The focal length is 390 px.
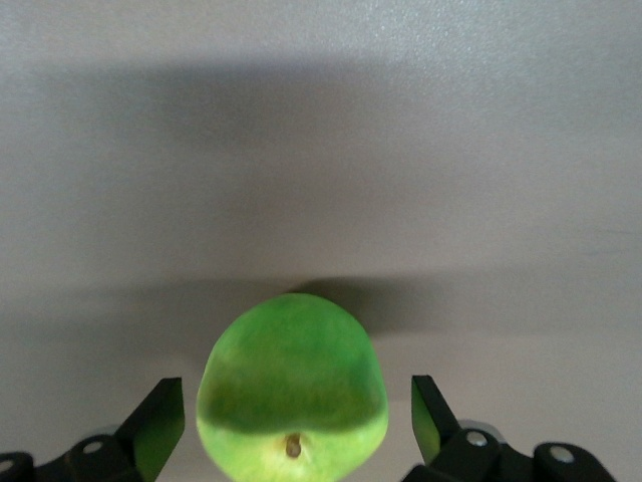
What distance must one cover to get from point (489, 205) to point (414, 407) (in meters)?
0.092

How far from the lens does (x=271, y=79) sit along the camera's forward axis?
0.154 meters

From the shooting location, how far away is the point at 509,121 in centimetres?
15.7

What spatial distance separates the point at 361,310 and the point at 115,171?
0.436ft

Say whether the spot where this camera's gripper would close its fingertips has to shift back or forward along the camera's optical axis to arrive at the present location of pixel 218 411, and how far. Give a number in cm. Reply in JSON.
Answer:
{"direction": "back", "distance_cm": 2.0}

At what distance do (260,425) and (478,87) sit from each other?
15.3cm

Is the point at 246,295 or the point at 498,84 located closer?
the point at 498,84

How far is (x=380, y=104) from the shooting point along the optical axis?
0.156 m

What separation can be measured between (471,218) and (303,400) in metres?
0.107

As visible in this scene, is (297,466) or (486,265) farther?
(486,265)

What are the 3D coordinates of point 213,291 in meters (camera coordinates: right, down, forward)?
(-0.056, 0.025, 0.197)

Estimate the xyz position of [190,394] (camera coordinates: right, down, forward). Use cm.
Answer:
(-7.8, 8.9, 22.6)

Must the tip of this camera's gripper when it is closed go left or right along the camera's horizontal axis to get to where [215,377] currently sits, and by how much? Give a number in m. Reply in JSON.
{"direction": "left", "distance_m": 0.031}

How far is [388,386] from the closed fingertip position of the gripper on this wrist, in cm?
7.5

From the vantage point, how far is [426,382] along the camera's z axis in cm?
14.0

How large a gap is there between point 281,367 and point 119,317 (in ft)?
0.365

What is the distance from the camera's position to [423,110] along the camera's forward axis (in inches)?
6.16

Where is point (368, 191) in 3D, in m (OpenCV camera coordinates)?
(0.020, -0.023, 0.172)

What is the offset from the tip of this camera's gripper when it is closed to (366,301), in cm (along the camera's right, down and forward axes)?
(3.3, -3.0, 3.2)

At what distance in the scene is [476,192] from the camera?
0.557ft

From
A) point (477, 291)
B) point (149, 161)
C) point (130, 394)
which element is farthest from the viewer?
point (130, 394)

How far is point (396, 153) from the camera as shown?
0.164 metres

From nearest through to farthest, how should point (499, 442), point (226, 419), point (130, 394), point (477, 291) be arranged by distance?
point (499, 442)
point (226, 419)
point (477, 291)
point (130, 394)

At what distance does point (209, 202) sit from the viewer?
0.177m

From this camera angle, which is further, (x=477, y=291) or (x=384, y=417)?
(x=477, y=291)

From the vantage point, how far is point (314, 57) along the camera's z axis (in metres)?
0.150

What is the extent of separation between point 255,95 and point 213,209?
0.054 meters
